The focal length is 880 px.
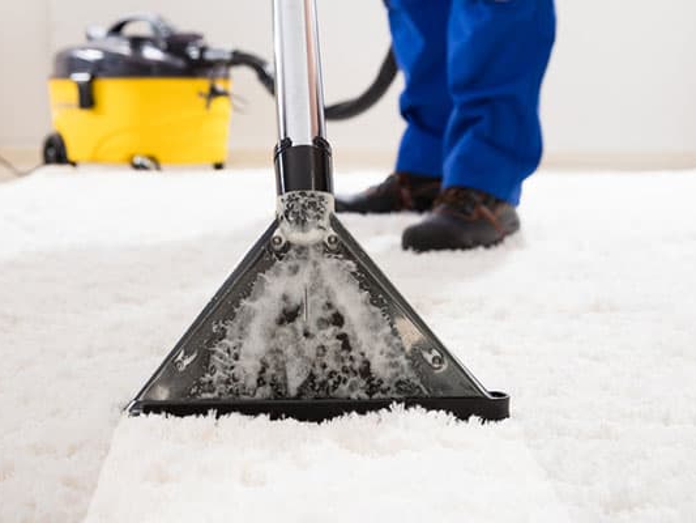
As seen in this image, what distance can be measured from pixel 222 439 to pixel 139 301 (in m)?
0.38

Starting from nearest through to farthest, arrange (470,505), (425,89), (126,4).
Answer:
1. (470,505)
2. (425,89)
3. (126,4)

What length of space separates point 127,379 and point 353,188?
1277 mm

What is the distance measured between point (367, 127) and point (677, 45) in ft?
2.92

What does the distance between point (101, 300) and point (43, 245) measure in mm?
351

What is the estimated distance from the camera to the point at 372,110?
264 cm

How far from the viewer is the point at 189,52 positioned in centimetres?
226

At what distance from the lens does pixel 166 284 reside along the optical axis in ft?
2.97

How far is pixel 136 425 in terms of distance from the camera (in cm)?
50

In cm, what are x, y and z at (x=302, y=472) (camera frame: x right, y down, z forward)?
(-2, 11, 45)

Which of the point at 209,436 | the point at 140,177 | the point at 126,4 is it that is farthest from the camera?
the point at 126,4

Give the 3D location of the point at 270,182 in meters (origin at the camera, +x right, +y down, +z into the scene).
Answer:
(-0.17, -0.18, 1.96)

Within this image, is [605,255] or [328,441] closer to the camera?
[328,441]

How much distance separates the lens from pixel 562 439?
49 cm

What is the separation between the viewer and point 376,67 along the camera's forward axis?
8.48 feet

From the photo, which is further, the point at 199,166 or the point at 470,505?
the point at 199,166

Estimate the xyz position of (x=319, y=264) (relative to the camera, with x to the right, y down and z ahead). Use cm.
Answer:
(-2, 0, 51)

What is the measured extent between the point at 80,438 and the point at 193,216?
0.96 metres

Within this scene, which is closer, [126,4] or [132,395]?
[132,395]

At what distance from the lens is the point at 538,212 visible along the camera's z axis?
1.46 meters

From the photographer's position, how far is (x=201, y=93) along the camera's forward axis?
2282 millimetres

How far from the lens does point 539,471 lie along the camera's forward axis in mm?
451

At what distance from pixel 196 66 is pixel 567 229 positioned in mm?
1303
